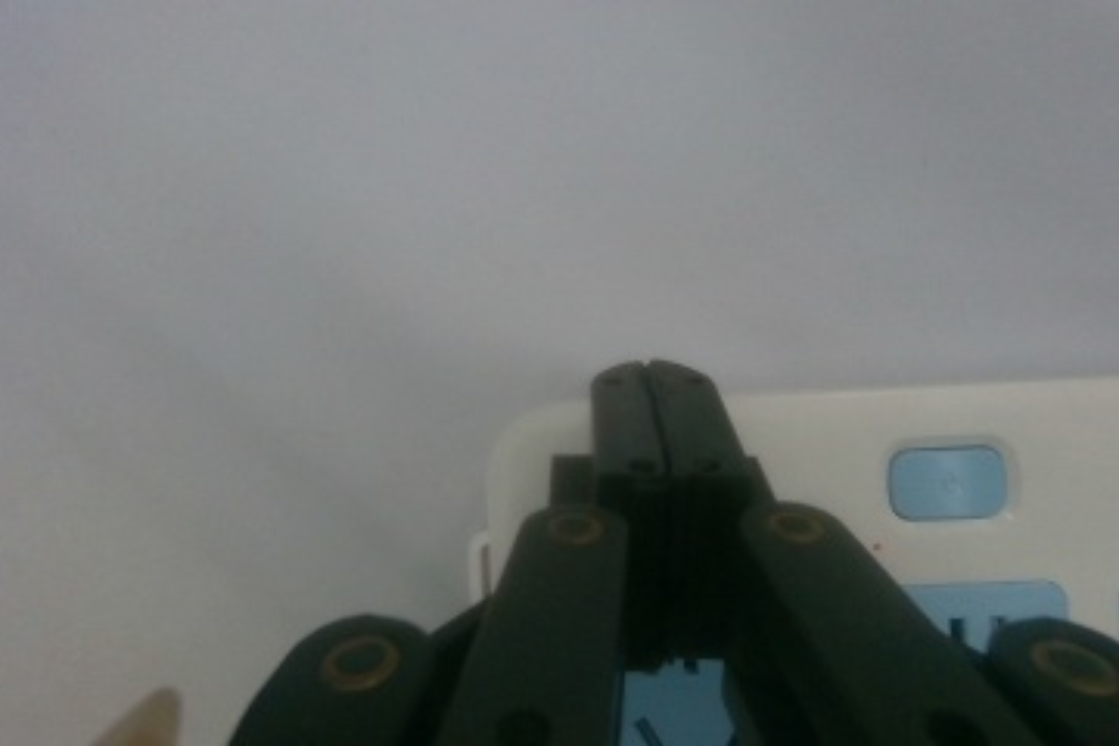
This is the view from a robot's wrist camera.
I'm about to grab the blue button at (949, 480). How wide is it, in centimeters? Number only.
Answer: 1.1
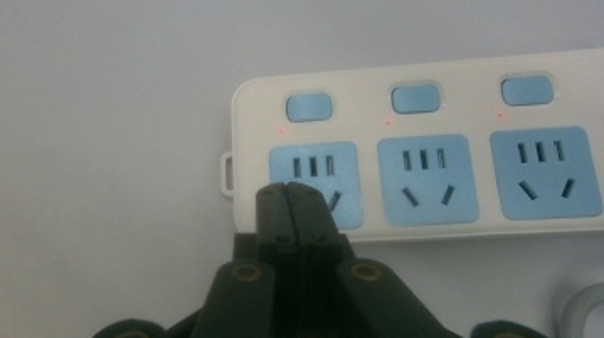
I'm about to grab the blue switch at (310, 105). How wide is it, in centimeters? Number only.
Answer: 1.2
